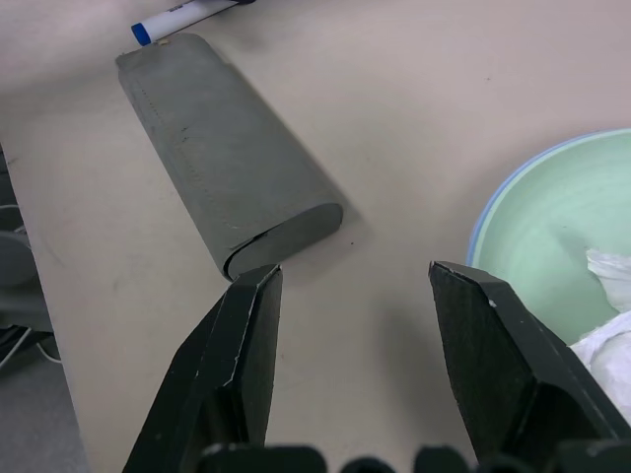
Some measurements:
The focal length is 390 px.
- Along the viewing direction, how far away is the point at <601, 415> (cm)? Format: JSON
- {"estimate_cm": 4.7}
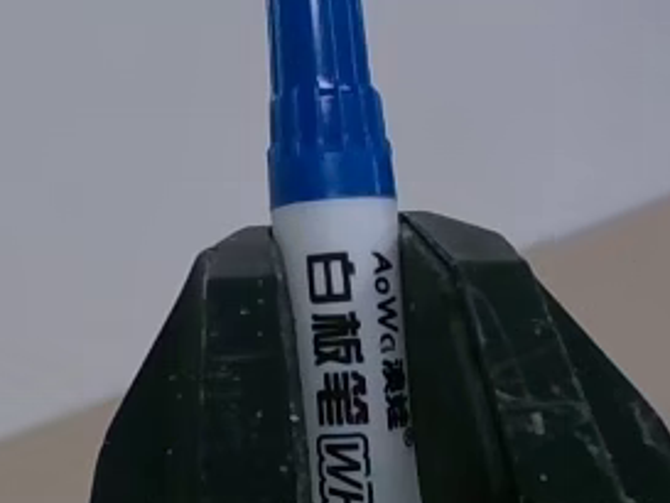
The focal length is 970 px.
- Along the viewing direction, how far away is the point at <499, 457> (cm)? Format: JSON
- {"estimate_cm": 6.5}
